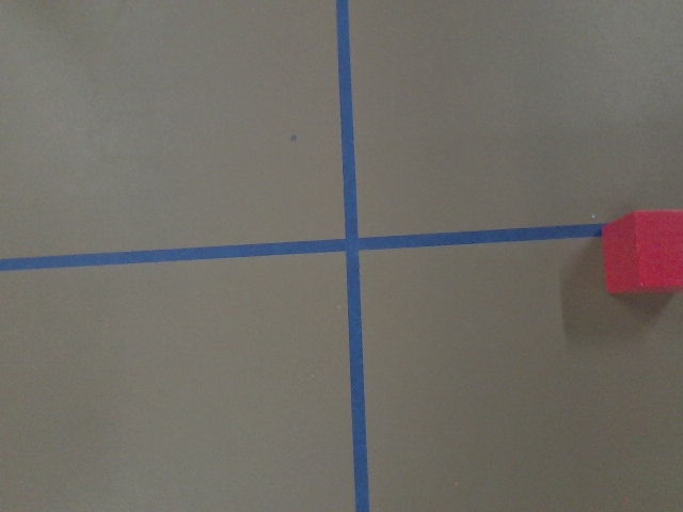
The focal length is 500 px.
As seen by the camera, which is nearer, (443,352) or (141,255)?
(443,352)

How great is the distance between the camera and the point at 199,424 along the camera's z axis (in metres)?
0.370

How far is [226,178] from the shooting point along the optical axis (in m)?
0.392

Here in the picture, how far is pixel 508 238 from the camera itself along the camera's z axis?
0.372m

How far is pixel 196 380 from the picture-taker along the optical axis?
14.72 inches

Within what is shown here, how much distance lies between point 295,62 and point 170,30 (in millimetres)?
110

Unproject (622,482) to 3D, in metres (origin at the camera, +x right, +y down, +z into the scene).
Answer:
(0.197, 0.158, 0.346)

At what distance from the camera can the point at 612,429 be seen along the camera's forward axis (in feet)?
1.151

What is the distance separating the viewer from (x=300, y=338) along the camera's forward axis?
1.223 ft

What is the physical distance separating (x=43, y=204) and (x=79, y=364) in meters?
0.133

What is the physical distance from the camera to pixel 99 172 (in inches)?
15.73

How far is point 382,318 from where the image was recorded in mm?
371

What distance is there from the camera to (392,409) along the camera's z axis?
362 mm

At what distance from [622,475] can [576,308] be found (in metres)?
0.119

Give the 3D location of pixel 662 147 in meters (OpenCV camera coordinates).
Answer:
(0.242, -0.084, 0.373)

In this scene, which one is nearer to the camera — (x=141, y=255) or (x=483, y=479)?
(x=483, y=479)

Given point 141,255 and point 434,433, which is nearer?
point 434,433

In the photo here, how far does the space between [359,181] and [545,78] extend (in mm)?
166

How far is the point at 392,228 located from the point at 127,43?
0.886 ft

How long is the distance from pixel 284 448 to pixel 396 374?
0.098 metres

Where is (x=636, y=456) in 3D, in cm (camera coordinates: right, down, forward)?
(20.8, 14.0, 34.7)
